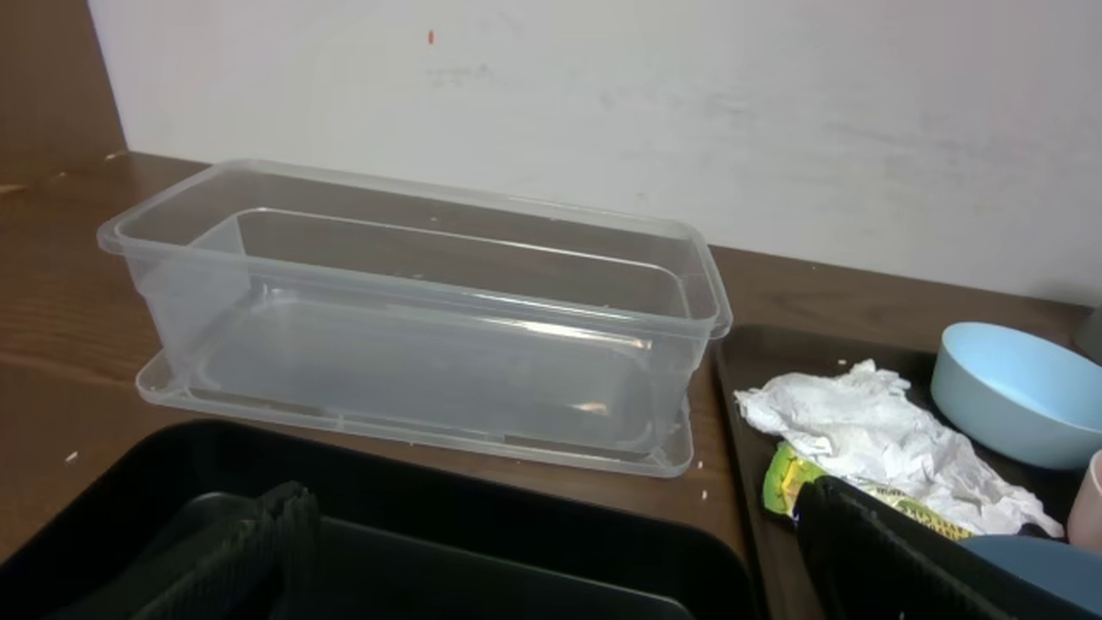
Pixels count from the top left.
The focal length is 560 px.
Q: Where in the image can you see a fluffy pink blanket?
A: not in this picture
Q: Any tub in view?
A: yes
